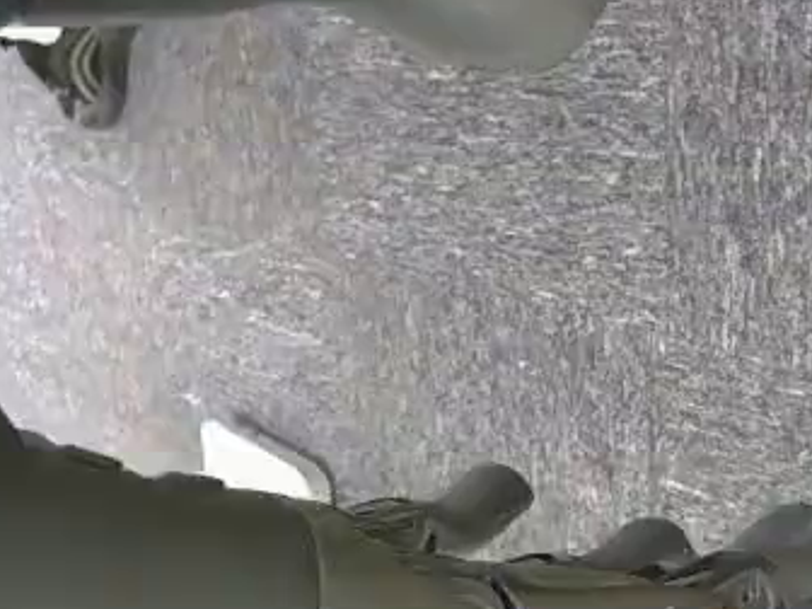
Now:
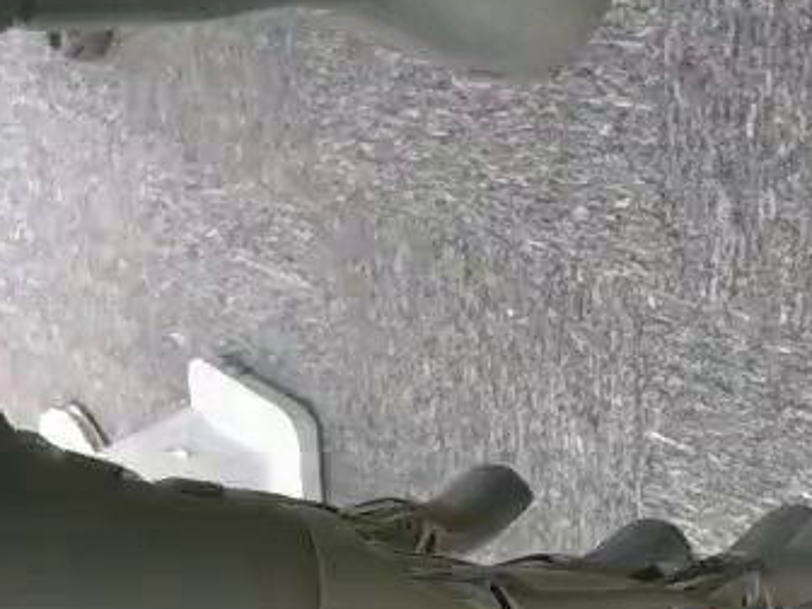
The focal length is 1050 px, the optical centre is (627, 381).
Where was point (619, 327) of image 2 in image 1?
[632, 375]
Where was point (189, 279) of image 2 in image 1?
[202, 340]
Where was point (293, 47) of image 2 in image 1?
[302, 109]
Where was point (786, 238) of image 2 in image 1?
[796, 280]
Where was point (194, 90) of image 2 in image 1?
[204, 155]
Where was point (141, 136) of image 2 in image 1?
[153, 201]
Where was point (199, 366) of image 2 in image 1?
[213, 427]
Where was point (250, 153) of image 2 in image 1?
[260, 214]
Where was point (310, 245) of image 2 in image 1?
[321, 303]
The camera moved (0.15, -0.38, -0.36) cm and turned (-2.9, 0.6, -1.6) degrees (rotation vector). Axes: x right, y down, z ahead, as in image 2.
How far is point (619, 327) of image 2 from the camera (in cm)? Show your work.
Same point in image 1: (632, 375)
Lens distortion: small
Corrected for the turn = (632, 375) rotated by (2.9, -0.6, 1.6) degrees = (622, 322)
Disparity in y = 322 − 327 = -5 px, too small to triangulate
Depth ≈ 90.9 cm
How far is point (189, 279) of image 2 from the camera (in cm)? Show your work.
Same point in image 1: (202, 340)
Lens distortion: small
Corrected for the turn = (202, 340) rotated by (2.9, -0.6, 1.6) degrees = (190, 274)
Disparity in y = 274 − 279 = -5 px, too small to triangulate
Depth ≈ 146.1 cm
